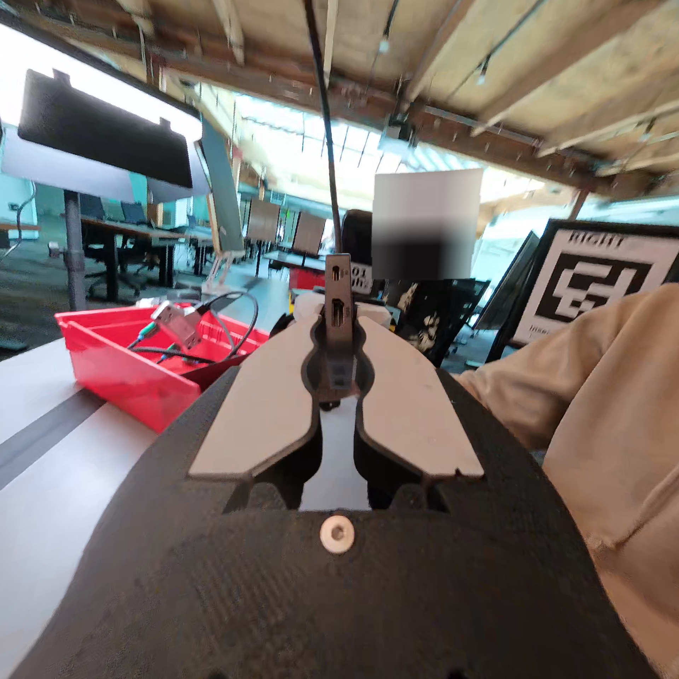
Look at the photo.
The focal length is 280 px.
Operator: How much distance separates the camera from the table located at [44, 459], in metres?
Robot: 0.300 m from the camera.
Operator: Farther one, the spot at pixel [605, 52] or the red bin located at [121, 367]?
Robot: The spot at pixel [605, 52] lies farther out.
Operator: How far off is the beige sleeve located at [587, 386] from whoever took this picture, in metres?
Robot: Somewhere near 0.340 m.
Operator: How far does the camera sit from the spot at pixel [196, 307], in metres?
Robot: I'd estimate 0.535 m.
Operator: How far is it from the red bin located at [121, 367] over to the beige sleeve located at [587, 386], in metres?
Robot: approx 0.571 m
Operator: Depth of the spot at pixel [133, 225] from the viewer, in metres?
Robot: I'd estimate 2.889 m.
